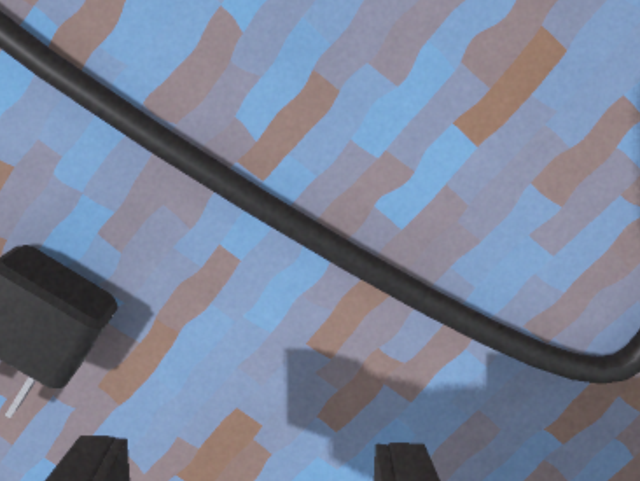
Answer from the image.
- How far apart, point to point, are the point at (28, 217) and the plug @ (35, 319)? In millimetres, please.
- 27 mm
- Checking: how far is the plug @ (35, 319) from my camera right now? In millimetres, please.
- 142 mm
- Identify the one closer to the camera: the point at (460, 362) or the point at (612, 6).
- the point at (612, 6)
- Estimate the distance that separates the point at (287, 153) and the point at (42, 179). In millimetres, please.
- 60 mm
- the camera and the point at (42, 179) more than 400 mm apart? Answer yes or no.
- no
